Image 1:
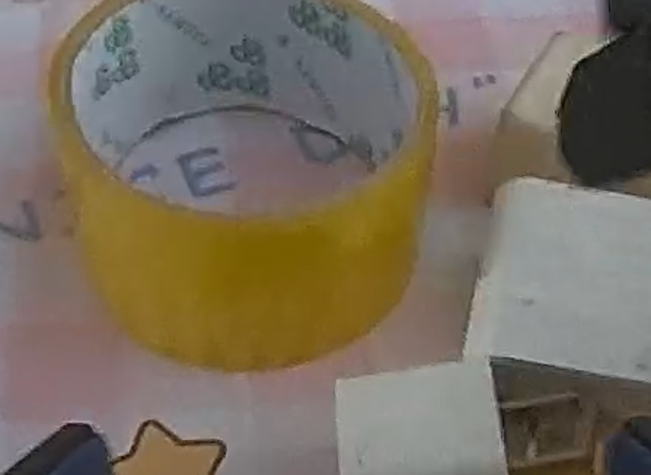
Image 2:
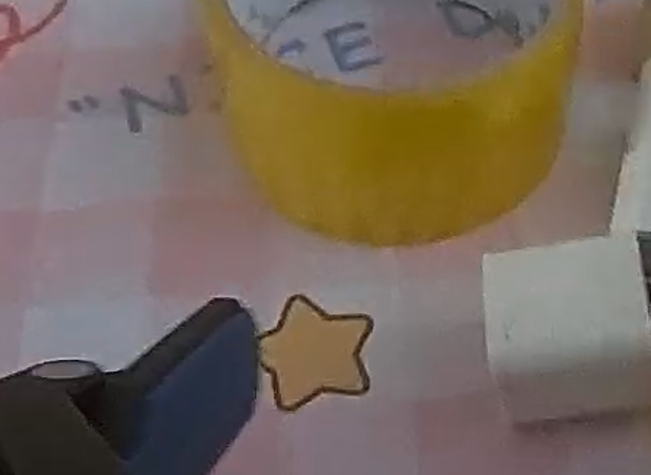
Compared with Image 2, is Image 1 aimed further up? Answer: yes
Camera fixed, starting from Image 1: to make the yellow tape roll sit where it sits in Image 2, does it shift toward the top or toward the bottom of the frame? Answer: toward the top
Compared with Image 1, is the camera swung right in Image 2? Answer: no
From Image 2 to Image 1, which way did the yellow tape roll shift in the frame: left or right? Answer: left
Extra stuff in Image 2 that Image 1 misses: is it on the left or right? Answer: left
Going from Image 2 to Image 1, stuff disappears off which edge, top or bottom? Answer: bottom
